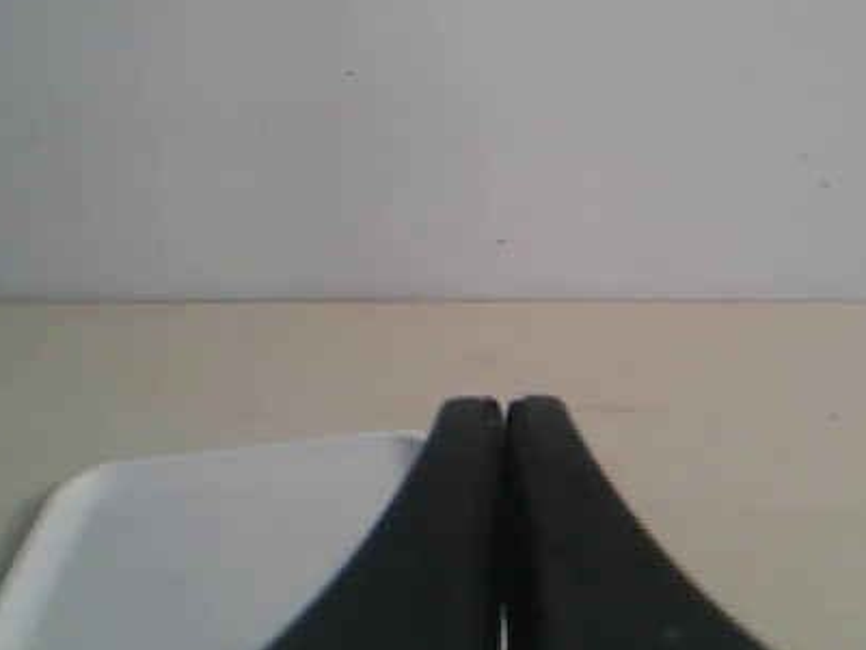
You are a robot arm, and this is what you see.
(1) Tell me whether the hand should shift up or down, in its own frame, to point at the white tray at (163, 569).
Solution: down
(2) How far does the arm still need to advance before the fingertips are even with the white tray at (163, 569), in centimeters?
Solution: 29.4
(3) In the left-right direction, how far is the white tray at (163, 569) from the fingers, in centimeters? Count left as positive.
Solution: +14.7
